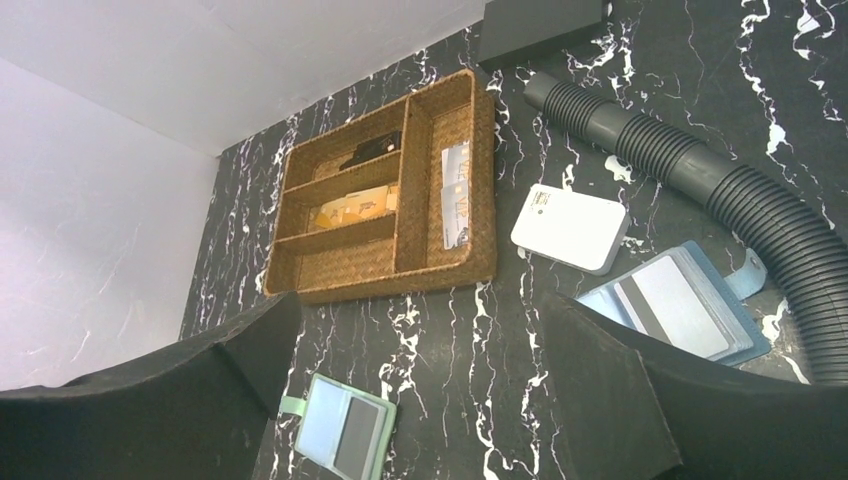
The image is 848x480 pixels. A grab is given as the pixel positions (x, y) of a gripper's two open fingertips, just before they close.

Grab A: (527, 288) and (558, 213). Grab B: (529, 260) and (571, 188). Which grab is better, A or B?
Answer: B

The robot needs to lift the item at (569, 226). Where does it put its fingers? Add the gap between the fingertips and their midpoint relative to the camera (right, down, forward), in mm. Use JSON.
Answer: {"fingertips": [[552, 270], [587, 191]], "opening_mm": 90, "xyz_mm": [149, -14, 445]}

